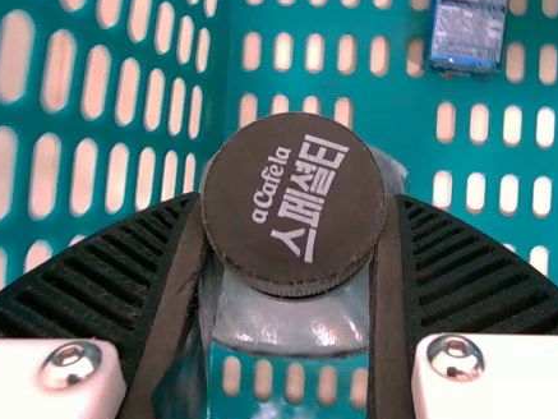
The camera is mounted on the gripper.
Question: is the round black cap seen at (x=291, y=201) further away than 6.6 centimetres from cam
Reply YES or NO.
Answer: YES

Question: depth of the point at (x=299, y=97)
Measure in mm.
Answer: 273 millimetres

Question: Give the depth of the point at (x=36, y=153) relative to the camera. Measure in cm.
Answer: 15.7 centimetres

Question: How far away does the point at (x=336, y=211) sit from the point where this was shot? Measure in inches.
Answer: 4.1 inches

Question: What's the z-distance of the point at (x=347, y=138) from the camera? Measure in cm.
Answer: 11.0 centimetres

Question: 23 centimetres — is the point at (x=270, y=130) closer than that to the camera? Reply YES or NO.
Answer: YES

